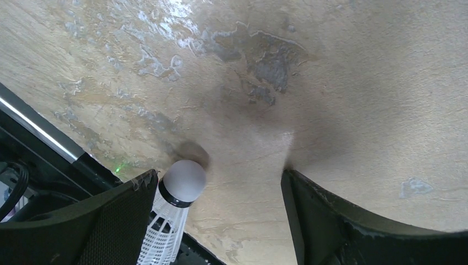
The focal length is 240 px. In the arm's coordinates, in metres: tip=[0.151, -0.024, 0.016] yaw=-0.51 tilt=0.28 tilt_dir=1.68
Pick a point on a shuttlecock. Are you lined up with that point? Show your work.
Shuttlecock: at (182, 182)
Going straight down, the gripper lands at: (228, 164)
Gap right in the picture ≈ -0.024 m
Gap up in the picture ≈ 0.000 m
Picture right, in the arm's axes = (cos(yaw), sin(yaw)) = (cos(-0.51), sin(-0.51)) = (0.873, -0.488)
Picture up, in the arm's axes = (-sin(yaw), cos(yaw)) = (0.488, 0.873)
Move = gap right × picture right + gap up × picture up = -0.024 × (0.873, -0.488) + 0.000 × (0.488, 0.873) = (-0.021, 0.012) m
Goal = tip + move = (0.151, -0.024) + (-0.021, 0.012) = (0.130, -0.012) m
Length of the move = √((-0.021)² + 0.012²) = 0.024 m
Lined up (within 0.02 m)? 0.024 ≥ 0.02, so no
